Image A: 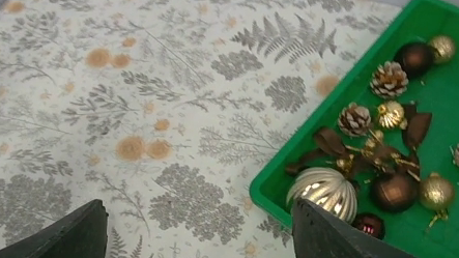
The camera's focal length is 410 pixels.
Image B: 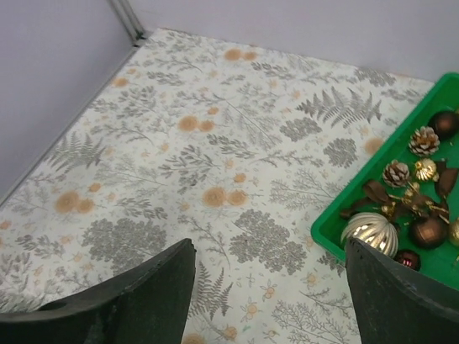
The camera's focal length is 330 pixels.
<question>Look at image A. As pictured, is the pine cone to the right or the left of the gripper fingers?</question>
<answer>right</answer>
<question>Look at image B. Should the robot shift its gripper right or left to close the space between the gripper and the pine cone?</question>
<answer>right</answer>
